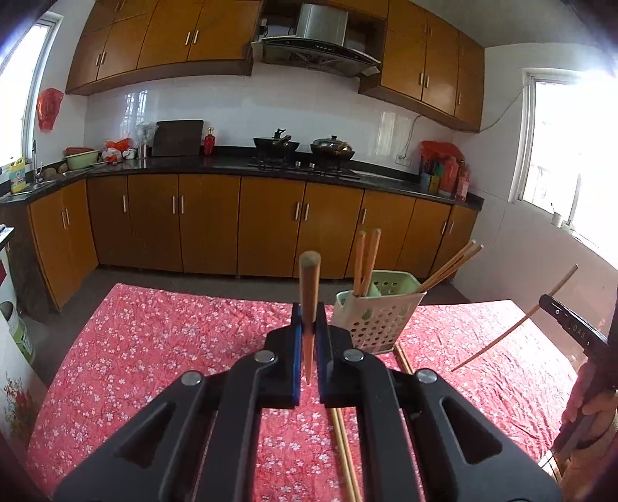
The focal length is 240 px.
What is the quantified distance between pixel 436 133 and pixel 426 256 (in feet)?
4.09

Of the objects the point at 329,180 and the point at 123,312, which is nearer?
the point at 123,312

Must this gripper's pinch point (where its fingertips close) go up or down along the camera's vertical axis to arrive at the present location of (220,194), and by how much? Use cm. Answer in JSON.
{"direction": "up", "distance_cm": 37.3}

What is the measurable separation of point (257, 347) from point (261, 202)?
1113 millimetres

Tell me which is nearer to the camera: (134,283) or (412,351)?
(412,351)

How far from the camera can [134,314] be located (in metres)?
0.36

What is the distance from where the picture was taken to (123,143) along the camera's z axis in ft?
4.50

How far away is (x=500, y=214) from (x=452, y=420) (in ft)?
6.96

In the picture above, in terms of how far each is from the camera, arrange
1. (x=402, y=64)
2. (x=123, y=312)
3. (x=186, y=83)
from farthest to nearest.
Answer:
(x=186, y=83) → (x=402, y=64) → (x=123, y=312)

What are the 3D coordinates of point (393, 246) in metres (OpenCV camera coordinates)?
(0.634, -0.039, 1.690)

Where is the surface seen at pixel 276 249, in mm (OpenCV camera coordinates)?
(-204, -17, 1536)

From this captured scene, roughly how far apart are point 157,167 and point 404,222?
170.3 cm

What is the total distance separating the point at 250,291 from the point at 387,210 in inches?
42.10

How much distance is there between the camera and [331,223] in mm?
1515

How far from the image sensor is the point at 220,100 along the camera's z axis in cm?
149.3

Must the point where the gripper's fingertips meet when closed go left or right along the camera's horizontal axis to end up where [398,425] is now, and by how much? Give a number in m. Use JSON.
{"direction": "right", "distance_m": 0.024}

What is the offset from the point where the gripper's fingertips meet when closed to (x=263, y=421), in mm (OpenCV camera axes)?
(-59, 189, 121)

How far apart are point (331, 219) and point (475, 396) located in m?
1.31

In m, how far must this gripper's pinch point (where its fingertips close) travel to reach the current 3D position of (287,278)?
1.60

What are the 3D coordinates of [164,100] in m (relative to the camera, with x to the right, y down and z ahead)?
(-1.173, -1.241, 1.376)

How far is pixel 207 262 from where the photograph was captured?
148.4 cm

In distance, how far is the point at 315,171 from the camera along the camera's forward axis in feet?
4.78

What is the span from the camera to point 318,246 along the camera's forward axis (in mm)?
1580

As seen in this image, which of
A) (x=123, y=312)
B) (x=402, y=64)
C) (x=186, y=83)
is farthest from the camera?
(x=186, y=83)

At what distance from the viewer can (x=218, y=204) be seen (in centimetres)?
132.5

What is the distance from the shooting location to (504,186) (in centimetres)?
139.8
